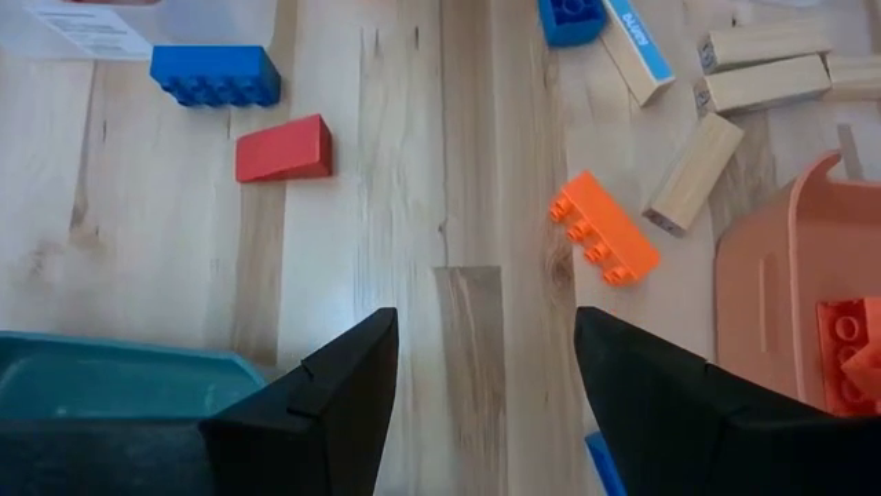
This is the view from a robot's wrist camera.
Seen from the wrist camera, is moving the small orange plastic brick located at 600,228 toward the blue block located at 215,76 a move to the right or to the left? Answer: left
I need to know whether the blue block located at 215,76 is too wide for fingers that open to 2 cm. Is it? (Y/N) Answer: Y
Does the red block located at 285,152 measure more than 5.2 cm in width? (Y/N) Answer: N
